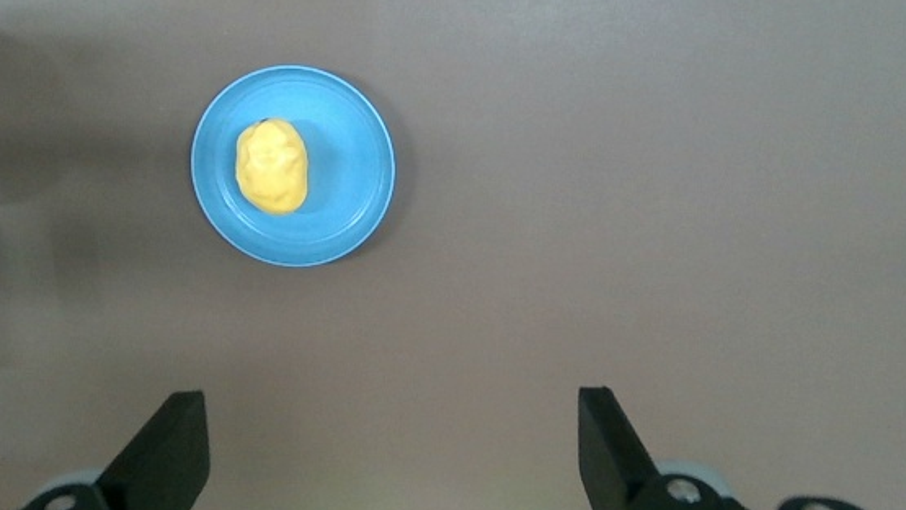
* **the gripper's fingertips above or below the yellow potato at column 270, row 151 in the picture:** below
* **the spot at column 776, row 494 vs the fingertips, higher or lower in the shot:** lower
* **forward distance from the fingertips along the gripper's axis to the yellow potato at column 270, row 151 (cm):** 41.9
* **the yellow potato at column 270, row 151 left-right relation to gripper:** left
